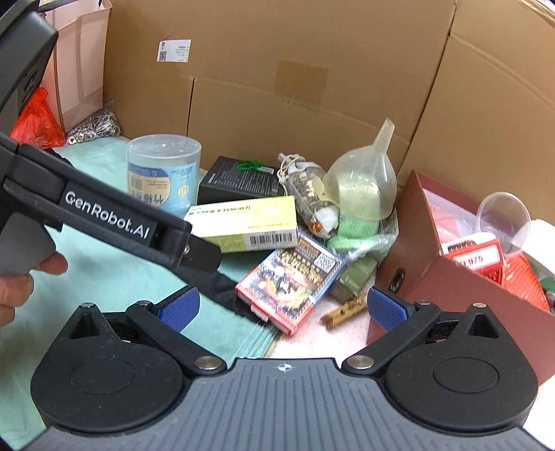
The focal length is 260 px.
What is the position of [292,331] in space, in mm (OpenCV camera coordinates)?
(5, 76, 181)

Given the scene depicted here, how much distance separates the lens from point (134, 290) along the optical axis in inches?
7.34

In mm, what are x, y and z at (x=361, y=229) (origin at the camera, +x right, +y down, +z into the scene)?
(80, 1, 267)

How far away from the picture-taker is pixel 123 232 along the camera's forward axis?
9.0 cm

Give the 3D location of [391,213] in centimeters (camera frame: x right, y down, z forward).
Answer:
(12.7, -1.7, 29.4)

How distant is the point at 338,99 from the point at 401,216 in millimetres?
164

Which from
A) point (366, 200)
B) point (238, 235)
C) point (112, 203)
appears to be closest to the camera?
point (112, 203)

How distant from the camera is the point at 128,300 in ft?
0.580

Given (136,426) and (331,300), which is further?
(331,300)

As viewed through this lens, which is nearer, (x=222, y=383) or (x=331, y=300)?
(x=222, y=383)

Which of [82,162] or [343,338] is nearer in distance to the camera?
[343,338]

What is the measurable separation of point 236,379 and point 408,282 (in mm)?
153

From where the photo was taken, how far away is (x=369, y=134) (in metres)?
0.300

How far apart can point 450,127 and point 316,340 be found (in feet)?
0.932

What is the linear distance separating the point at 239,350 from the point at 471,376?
0.516 ft

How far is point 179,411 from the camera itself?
0.133 feet

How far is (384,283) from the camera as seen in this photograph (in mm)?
224

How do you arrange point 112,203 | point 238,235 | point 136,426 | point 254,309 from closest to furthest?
1. point 136,426
2. point 112,203
3. point 254,309
4. point 238,235

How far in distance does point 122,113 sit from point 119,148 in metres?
0.096

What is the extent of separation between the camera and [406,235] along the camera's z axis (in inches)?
8.70

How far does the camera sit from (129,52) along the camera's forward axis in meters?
0.348

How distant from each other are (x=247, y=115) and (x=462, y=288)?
0.334 metres

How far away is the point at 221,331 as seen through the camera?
0.179 meters
